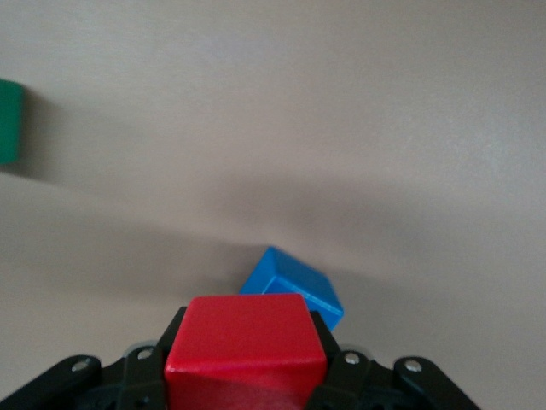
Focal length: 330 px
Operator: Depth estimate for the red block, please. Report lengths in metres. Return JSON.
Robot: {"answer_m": 0.111}
